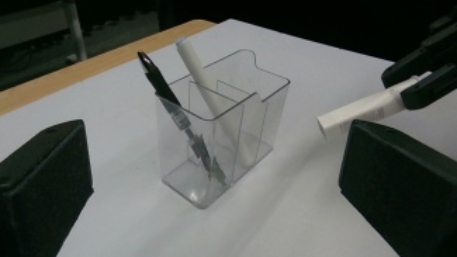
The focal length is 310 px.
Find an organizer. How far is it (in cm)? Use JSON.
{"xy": [234, 110], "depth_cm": 23.5}
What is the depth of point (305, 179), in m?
0.317
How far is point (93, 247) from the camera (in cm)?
25.4
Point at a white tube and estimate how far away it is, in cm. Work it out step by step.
Location: (381, 104)
Opposite edges: (366, 97), (376, 119)
Size in pixels = √((376 - 366)² + (119 - 97)²) = 24 px
Physical size ≈ 2.1 cm
Distance = focal length · physical size / size in pixels = 310 · 2.1 / 24 = 27.1 cm
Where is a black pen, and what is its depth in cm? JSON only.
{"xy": [153, 75], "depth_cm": 23.6}
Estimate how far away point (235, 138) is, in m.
0.259
